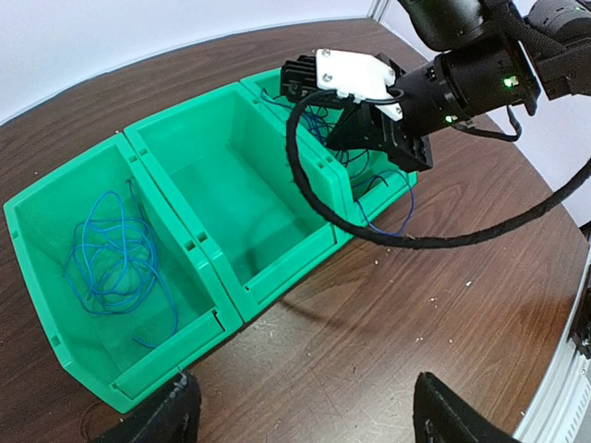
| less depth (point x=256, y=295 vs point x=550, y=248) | point x=256, y=295 |
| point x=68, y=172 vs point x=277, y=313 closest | point x=68, y=172 |
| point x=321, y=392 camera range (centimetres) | 24 |
